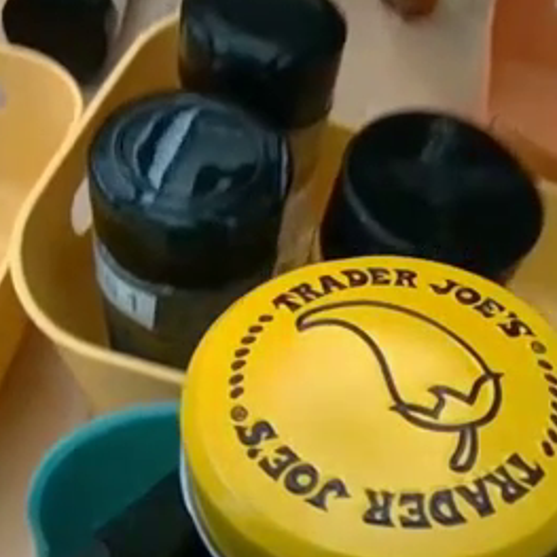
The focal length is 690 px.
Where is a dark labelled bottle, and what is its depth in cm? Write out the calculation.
Location: (189, 164)
Opposite edges: (92, 211), (274, 249)
Apparent size = √((274 − 92)² + (249 − 211)²) = 186 px
Actual size ≈ 3.8 cm
Distance = focal length × actual size / apparent size = 690 × 3.8 / 186 = 14.1 cm
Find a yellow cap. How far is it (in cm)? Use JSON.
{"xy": [392, 418], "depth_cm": 6.8}
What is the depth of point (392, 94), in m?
0.343
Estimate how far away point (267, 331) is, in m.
0.076
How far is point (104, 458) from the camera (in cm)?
13.5
